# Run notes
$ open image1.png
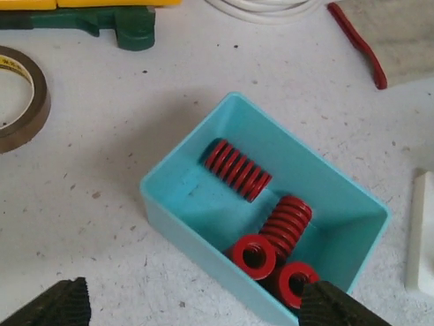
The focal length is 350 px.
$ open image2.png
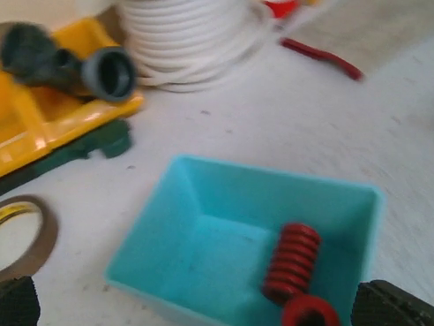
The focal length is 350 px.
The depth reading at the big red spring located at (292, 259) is 8.9 in.
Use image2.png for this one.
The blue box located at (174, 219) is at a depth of 10.5 in.
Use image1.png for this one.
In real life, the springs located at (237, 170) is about 2.0 in long.
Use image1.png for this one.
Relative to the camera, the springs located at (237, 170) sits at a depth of 10.9 in.
